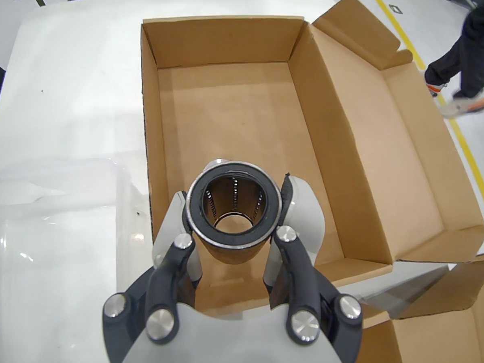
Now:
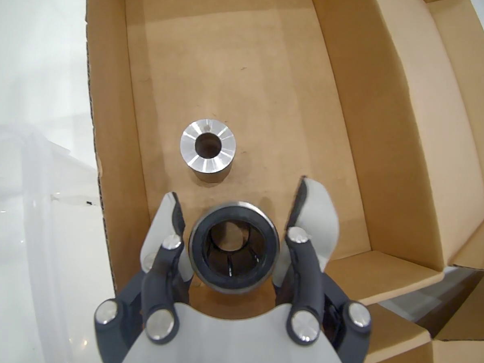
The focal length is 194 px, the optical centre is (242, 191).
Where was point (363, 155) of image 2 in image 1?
[331, 184]
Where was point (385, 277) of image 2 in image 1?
[350, 270]
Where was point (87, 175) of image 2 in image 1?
[123, 198]
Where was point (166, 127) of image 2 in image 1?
[186, 164]
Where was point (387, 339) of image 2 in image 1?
hidden
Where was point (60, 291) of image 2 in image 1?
[89, 294]
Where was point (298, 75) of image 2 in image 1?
[282, 129]
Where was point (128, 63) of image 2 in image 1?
[160, 118]
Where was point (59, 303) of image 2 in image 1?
[87, 304]
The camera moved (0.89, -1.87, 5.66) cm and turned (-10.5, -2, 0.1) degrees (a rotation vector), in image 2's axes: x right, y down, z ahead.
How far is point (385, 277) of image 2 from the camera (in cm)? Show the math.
Same point in image 1: (350, 270)
Lens distortion: too large to triangulate
Depth ≈ 13.0 cm
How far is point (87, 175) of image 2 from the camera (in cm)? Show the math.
Same point in image 1: (123, 198)
Lens distortion: small
With the camera's turn undone = (123, 198) rotated by (10.5, 2, -0.1) degrees = (131, 163)
Parallax in x = 131 - 87 = 44 px
Pixels from centre = 131 - 242 = -111 px
Depth = (focal length × move right - pixels from centre × move ahead) / parallax = (194 × 0.89 - (-111) × 5.66) / 44 = (172.66 - (-628.26)) / 44 = 800.92 / 44 = 18.2 cm
